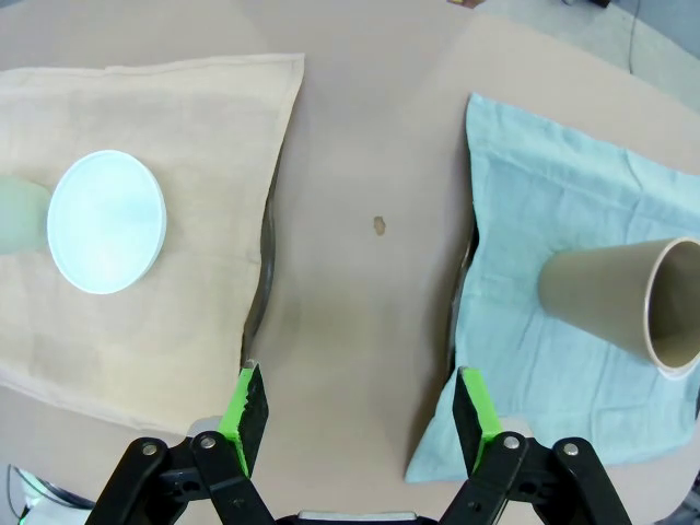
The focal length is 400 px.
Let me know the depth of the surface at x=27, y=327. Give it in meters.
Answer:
It's about 0.317 m away.
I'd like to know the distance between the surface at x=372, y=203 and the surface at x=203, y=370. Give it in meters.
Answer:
Close to 0.207 m.
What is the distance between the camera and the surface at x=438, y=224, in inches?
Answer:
Close to 13.5 in.
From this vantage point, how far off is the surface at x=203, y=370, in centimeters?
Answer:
It's about 32.6 cm away.
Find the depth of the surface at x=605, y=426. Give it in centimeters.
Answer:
Around 35.7 cm.
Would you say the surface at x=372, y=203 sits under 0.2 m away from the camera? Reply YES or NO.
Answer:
NO
